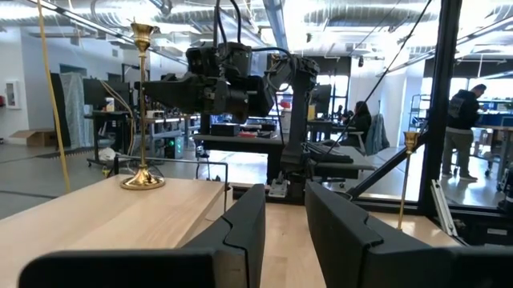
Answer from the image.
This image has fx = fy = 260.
Q1. Where does the gold holder at pixel (145, 181) sit laterally compared with the fingertips? Reply in plain English.
A1. 18.6cm left or so.

Q2. If we only count the gripper's forward direction, how far is the gold holder at pixel (145, 181) from the fingertips? Reply in plain English.
A2. Around 26.1cm to go.

